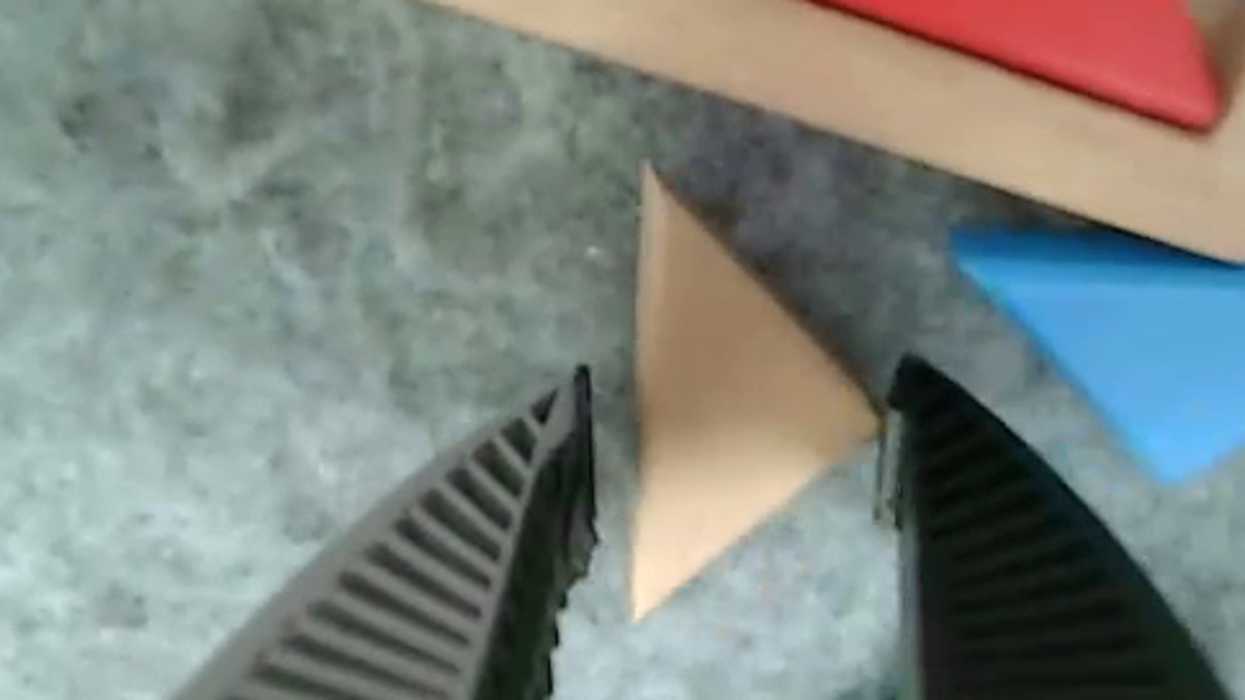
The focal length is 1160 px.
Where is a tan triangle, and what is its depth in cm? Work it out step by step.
Pixel: (721, 415)
Opposite edges: (635, 393), (867, 400)
Size in pixels = √((867 - 635)² + (400 - 393)²) = 232 px
Actual size ≈ 2.3 cm
Distance from the camera = focal length × actual size / size in pixels = 1160 × 2.3 / 232 = 11.5 cm
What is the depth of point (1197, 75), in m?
0.101
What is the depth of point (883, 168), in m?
0.113
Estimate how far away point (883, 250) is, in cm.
11.7
